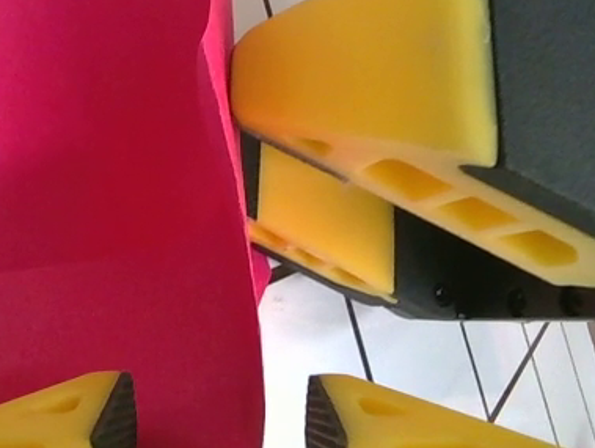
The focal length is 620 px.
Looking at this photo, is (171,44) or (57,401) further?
(171,44)

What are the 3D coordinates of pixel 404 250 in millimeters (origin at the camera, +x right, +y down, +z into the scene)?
(26, 6, 158)

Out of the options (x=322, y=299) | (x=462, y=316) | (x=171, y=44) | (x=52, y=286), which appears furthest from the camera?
(x=322, y=299)

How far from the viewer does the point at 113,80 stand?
0.134 meters

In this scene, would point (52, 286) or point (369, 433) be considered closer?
point (369, 433)

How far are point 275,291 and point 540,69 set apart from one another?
0.109m

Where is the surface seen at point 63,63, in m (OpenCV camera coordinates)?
(-0.050, -0.034, 0.126)

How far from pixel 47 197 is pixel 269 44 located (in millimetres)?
54

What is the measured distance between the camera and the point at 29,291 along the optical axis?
10.5cm

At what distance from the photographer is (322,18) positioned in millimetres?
93

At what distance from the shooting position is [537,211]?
0.290ft

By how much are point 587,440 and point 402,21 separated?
44.9 cm

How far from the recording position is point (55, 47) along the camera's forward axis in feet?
0.409

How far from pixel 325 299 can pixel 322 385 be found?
11.4 centimetres

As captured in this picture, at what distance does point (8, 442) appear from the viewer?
68 millimetres

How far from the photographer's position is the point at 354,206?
6.07 inches

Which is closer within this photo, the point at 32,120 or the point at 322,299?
the point at 32,120

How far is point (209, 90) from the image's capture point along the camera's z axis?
9.6cm

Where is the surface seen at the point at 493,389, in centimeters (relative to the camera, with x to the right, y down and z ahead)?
(9.2, 7.8, 31.7)

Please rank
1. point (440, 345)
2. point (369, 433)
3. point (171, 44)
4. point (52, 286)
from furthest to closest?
point (440, 345)
point (171, 44)
point (52, 286)
point (369, 433)

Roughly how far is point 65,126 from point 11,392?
54 mm

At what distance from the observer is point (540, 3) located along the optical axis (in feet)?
0.278
